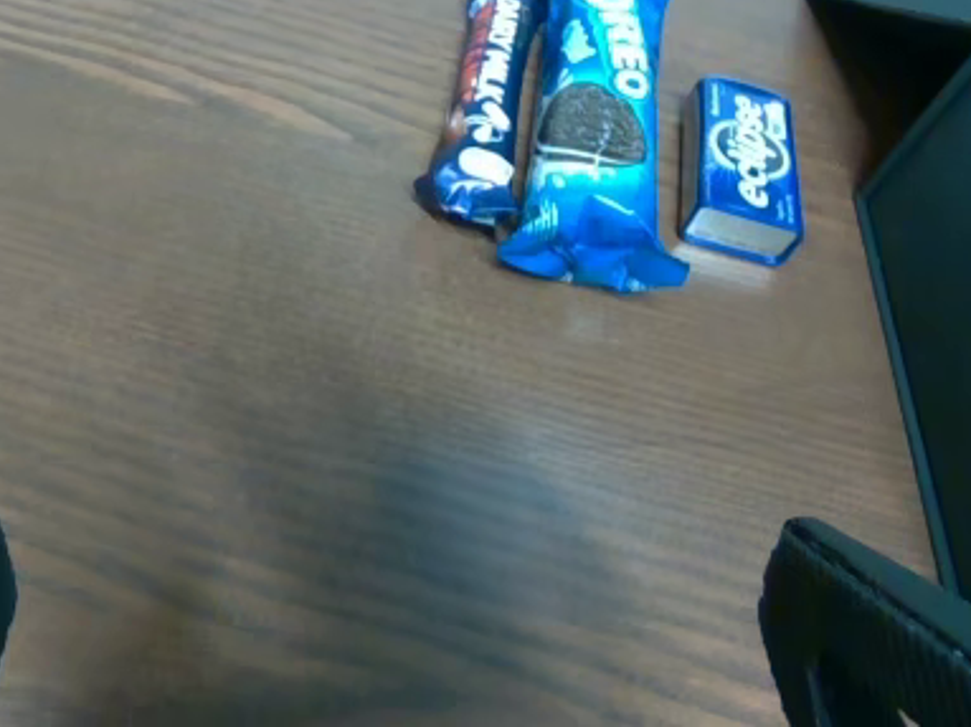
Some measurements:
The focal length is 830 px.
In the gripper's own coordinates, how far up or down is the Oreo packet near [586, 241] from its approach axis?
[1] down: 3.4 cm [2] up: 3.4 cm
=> 1
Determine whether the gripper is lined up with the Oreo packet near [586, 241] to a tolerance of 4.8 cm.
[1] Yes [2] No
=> 2
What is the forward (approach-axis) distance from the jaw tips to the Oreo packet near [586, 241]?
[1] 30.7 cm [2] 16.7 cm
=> 2
